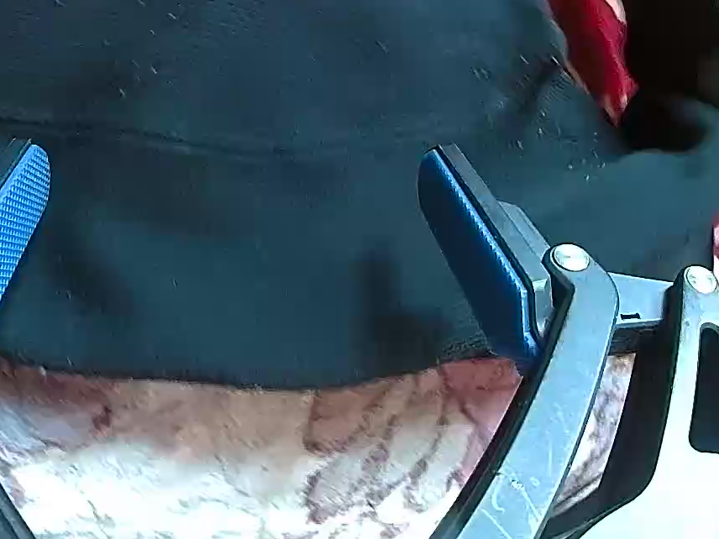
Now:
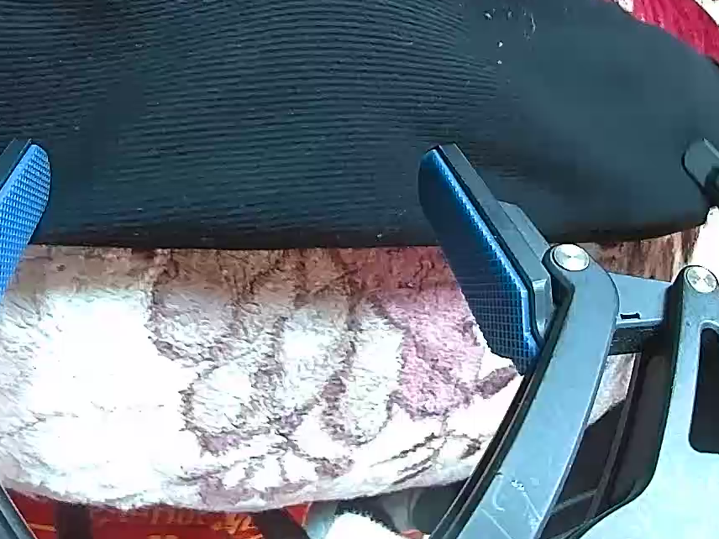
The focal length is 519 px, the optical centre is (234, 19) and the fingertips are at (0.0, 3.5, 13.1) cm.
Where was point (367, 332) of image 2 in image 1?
[450, 425]
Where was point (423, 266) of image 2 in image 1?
[496, 373]
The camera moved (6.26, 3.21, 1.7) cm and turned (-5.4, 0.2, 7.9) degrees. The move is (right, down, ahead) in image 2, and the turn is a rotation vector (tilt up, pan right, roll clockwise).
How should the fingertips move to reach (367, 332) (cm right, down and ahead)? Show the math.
In image 1: (450, 425)
Lens distortion: too large to triangulate
Depth ≈ 14.4 cm
Right of the camera ≈ 4.4 cm
Down from the camera ≈ 10.3 cm
Offset = (right, down, depth) − fingertips = (4.4, 10.3, 14.4) − (0.0, 3.5, 13.1) = (4.4, 6.8, 1.3) cm
Would closing now pinch that exact spot? no
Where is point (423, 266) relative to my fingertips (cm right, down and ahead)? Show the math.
In image 1: (496, 373)
Lens distortion: too large to triangulate
Depth ≈ 15.7 cm
Right of the camera ≈ 6.6 cm
Down from the camera ≈ 8.6 cm
Offset = (right, down, depth) − fingertips = (6.6, 8.6, 15.7) − (0.0, 3.5, 13.1) = (6.6, 5.1, 2.6) cm
Would closing now pinch that exact spot? no
